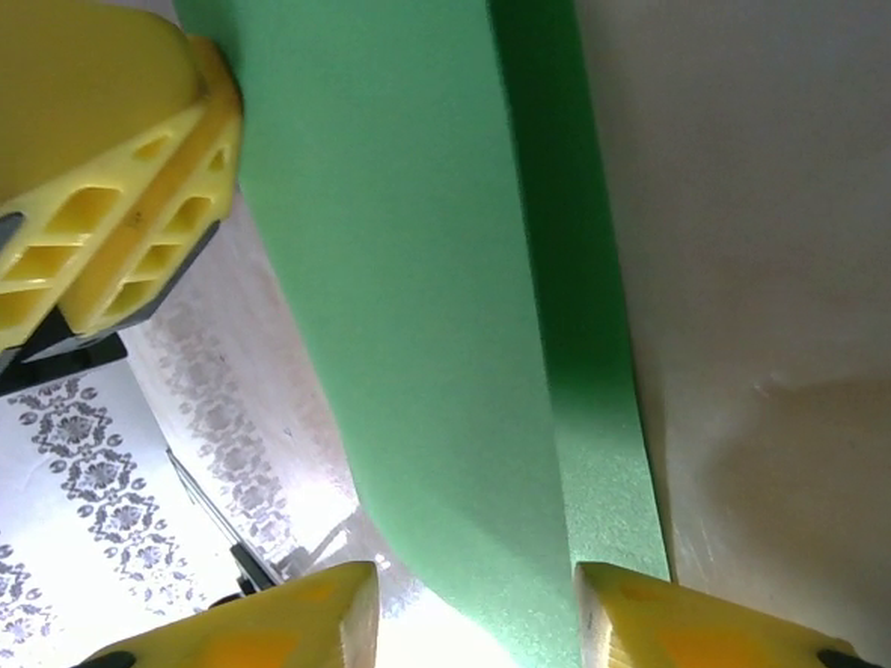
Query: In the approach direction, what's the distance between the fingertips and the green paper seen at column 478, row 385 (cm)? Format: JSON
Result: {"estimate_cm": 2.5}
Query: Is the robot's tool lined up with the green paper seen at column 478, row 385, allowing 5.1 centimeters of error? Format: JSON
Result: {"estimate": true}
